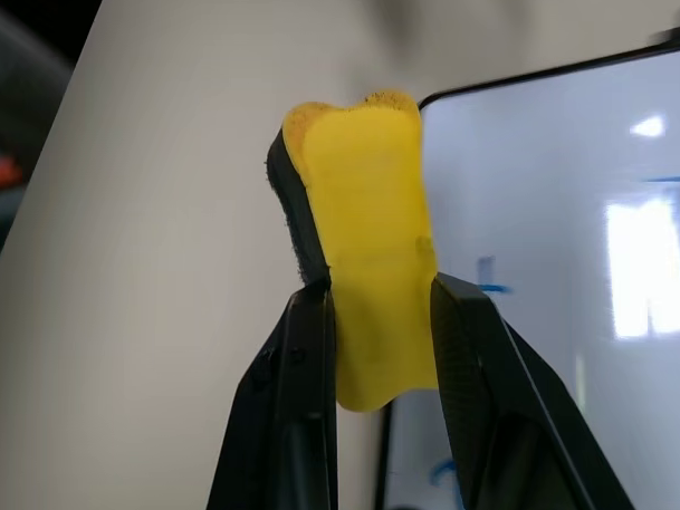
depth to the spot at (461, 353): 76 millimeters
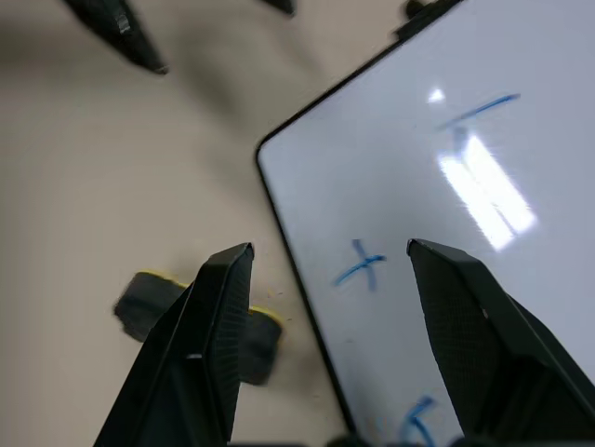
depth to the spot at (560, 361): 61 millimeters
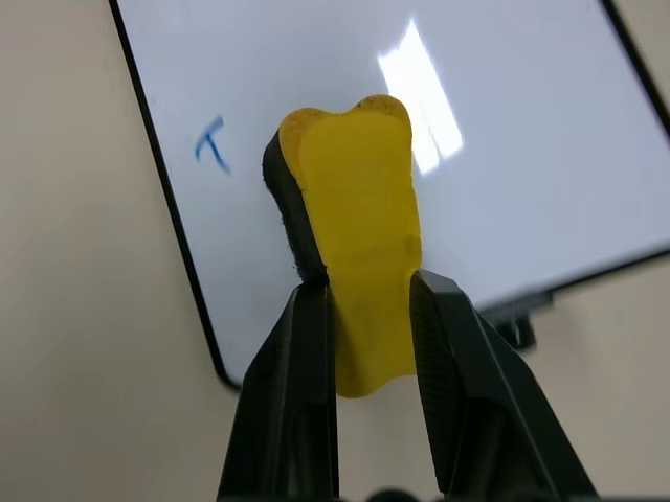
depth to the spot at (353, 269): 97 millimeters
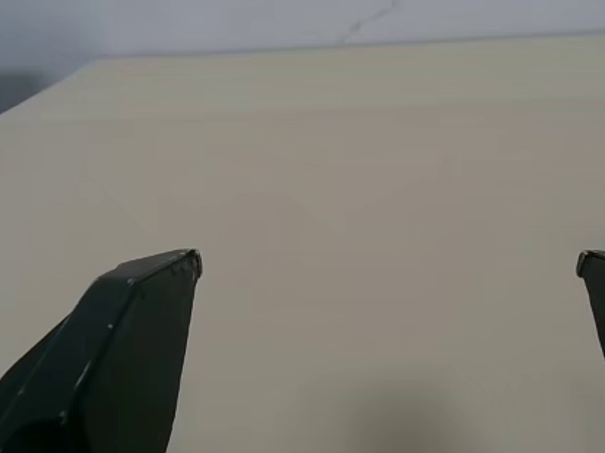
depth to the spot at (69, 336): 68 millimeters
